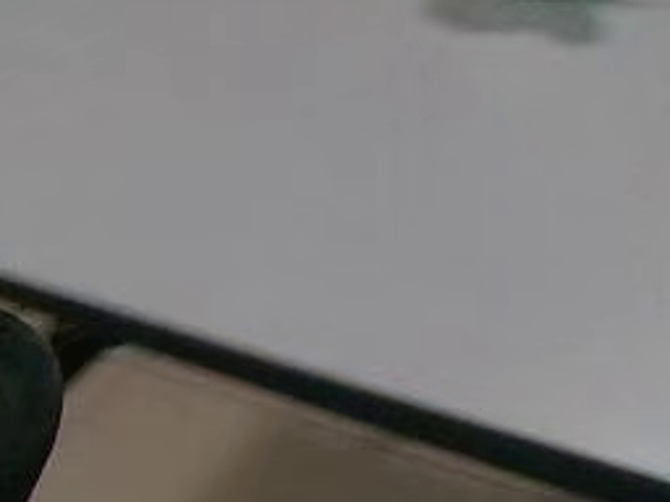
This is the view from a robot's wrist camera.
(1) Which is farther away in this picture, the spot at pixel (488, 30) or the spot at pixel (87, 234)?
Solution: Looks like the spot at pixel (488, 30).
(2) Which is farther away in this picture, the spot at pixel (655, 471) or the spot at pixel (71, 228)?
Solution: Looks like the spot at pixel (71, 228).
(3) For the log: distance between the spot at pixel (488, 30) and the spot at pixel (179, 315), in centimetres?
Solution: They're about 21.8 centimeters apart.
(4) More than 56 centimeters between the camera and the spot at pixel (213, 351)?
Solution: No
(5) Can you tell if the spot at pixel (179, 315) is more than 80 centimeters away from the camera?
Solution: No
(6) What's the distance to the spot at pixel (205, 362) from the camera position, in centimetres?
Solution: Roughly 33.4 centimeters.
